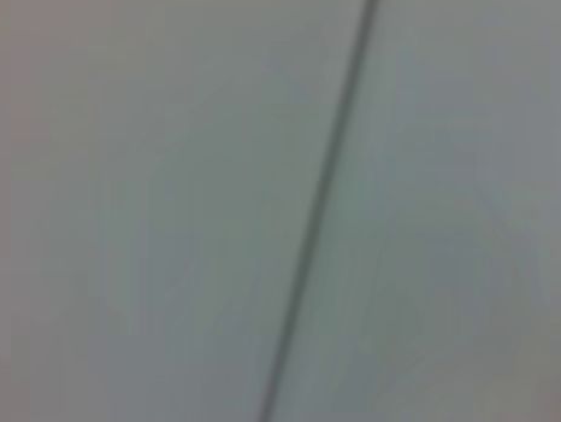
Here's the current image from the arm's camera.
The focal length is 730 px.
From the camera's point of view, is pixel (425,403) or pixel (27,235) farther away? I think pixel (425,403).
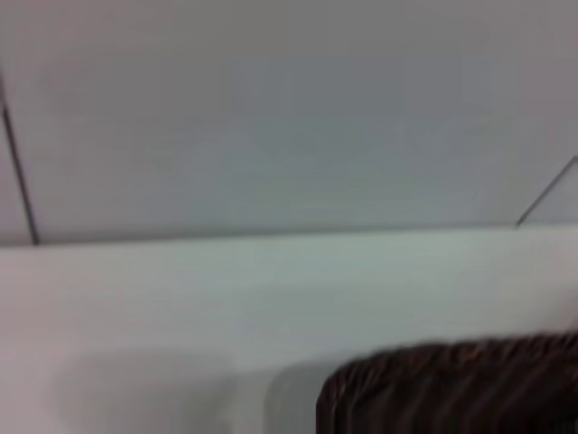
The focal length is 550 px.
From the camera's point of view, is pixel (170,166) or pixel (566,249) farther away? I think pixel (566,249).
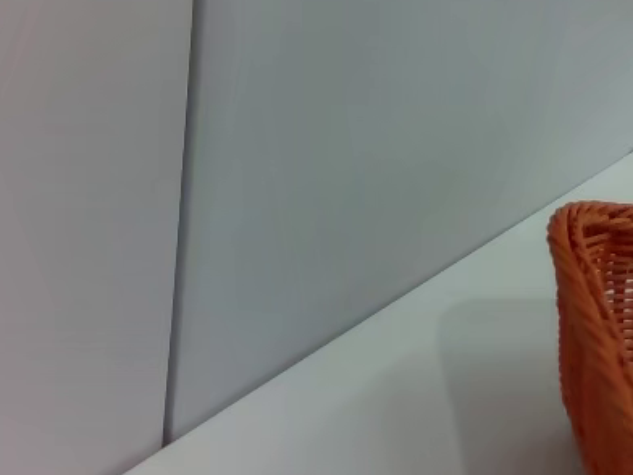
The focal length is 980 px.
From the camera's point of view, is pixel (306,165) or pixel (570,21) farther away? I think pixel (570,21).
